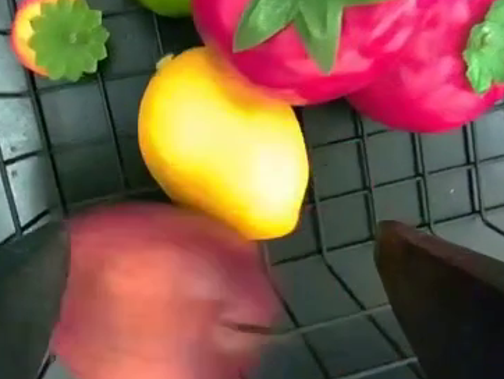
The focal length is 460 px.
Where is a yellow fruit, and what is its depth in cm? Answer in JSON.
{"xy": [219, 134], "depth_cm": 15.4}
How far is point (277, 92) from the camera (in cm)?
12.8
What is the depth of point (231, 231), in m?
0.161
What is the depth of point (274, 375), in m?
0.226
